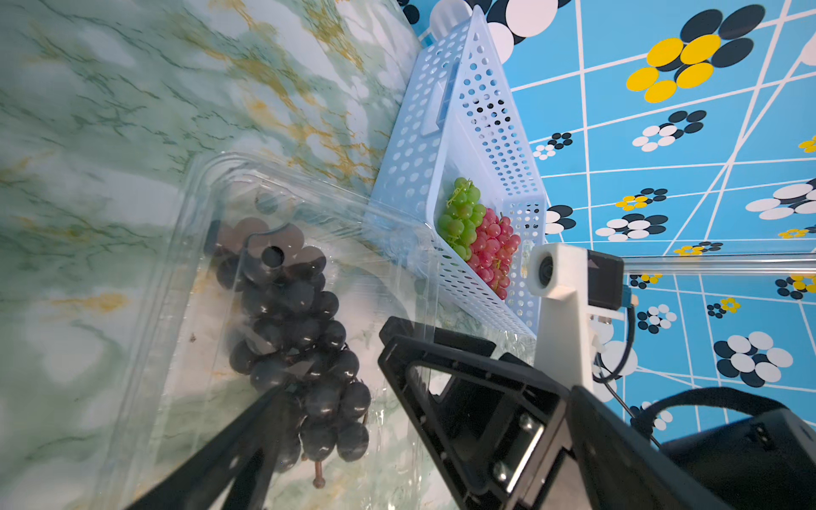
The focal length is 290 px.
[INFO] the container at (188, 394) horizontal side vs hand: left
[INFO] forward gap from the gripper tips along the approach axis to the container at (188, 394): 3.8 cm
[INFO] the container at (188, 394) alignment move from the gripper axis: 12.3 cm left, then 4.9 cm down
